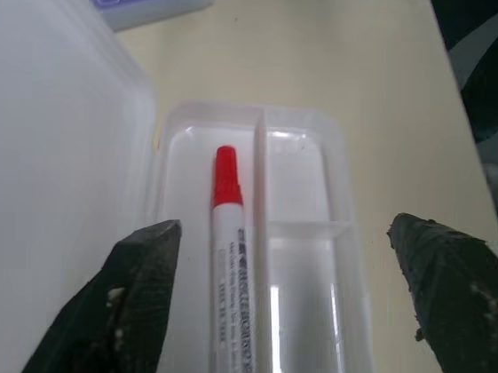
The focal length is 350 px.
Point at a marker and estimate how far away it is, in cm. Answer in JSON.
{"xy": [233, 299], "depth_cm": 14.8}
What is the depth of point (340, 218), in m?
0.170
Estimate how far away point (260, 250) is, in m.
0.158
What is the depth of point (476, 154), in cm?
20.0
